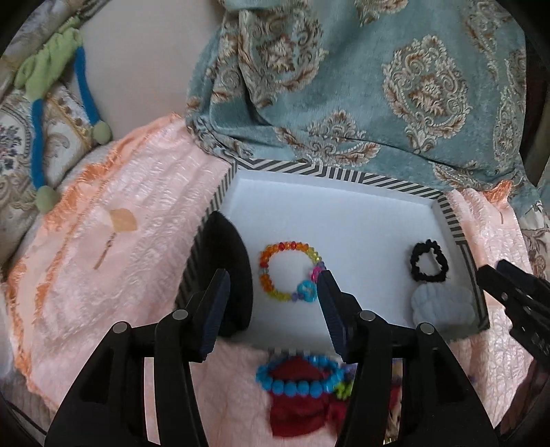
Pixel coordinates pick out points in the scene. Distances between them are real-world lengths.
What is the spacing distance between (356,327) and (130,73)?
25.58 inches

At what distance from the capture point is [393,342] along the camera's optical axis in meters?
0.06

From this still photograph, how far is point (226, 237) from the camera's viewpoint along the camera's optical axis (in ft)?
0.59

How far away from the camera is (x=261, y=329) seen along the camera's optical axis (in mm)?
172

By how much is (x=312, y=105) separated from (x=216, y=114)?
0.17 m

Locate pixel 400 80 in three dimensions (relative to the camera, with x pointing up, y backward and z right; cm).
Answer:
(26.8, -26.8, 23.6)

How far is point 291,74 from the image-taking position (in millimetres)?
313

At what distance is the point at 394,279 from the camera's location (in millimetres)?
204

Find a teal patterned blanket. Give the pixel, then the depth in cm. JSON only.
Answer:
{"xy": [361, 86], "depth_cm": 29.6}

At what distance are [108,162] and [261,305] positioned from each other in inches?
16.98

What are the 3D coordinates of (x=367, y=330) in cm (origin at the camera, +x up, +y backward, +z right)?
(-3.9, -6.7, 3.6)

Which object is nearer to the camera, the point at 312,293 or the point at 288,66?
the point at 312,293

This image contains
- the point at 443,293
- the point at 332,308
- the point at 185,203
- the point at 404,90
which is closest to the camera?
the point at 332,308

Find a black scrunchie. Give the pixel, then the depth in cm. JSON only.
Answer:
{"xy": [428, 261], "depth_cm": 21.6}

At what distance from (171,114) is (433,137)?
59.5 cm

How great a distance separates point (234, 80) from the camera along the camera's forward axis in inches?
12.03

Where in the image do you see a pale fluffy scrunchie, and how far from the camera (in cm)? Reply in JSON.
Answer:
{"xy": [442, 303], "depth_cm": 14.6}

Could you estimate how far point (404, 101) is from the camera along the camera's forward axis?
28.7 centimetres

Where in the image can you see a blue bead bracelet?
(299,377)

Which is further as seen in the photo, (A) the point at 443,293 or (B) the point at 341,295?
(A) the point at 443,293

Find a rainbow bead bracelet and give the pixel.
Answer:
(290, 272)

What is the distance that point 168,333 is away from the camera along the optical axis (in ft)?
0.21
